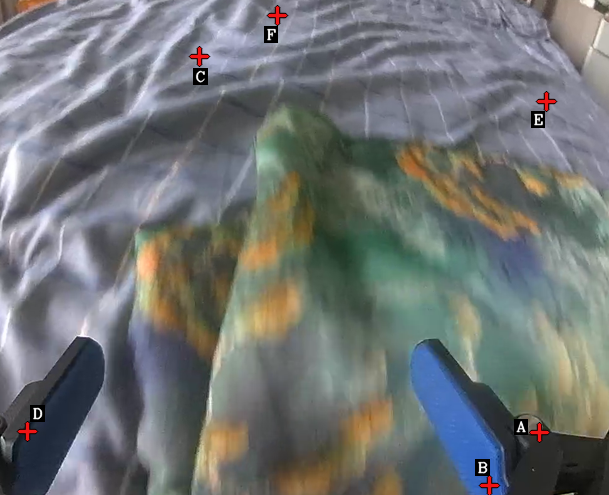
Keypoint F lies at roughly 69.6 cm from the camera.
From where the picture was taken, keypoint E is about 62.4 cm away.
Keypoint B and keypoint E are 79.3 cm apart.
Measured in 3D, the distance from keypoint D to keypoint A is 10.8 cm.
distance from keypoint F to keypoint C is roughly 32.3 cm
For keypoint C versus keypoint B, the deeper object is keypoint C.
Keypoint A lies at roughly 6.6 cm from the camera.
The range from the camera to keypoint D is 5.8 cm.
